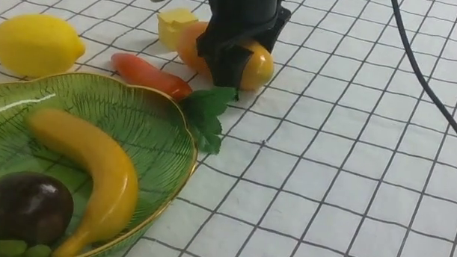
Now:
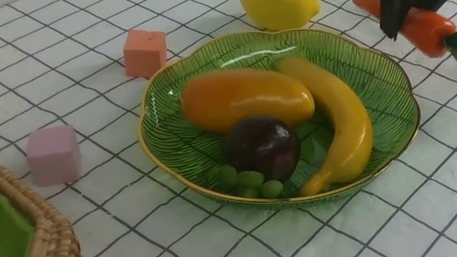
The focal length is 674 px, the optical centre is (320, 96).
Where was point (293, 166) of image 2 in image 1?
[63, 224]
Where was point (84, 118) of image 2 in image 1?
out of view
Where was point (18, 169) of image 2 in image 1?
out of view
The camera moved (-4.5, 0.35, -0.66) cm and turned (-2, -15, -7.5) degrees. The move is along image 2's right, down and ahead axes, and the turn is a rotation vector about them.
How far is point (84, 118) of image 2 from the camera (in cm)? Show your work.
Same point in image 1: out of view, so can't triangulate
Estimated depth ≈ 65.6 cm
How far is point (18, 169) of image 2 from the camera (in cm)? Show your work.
Same point in image 1: out of view, so can't triangulate
Estimated depth ≈ 59.2 cm
